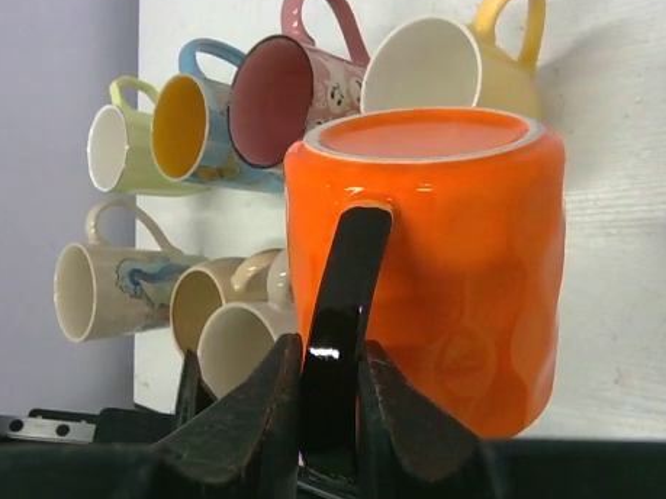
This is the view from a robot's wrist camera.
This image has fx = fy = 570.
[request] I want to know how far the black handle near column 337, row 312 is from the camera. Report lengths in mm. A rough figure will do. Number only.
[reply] 123
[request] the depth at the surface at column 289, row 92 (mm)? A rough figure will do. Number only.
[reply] 407
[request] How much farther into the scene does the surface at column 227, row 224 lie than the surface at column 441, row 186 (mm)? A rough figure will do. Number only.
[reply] 457
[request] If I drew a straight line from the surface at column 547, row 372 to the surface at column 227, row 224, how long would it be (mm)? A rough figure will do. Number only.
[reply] 465
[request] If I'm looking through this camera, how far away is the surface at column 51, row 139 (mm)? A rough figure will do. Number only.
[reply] 692
